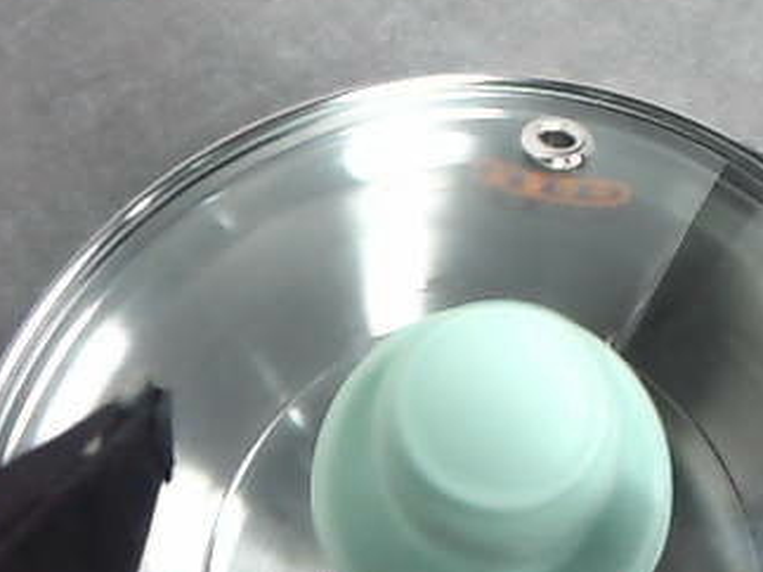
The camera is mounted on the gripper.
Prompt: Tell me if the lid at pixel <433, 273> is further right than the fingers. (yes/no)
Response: No

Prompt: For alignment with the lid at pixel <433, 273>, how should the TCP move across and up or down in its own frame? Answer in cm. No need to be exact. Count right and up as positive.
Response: (-2, -2)

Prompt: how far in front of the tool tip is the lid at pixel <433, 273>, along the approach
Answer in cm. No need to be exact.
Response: 8

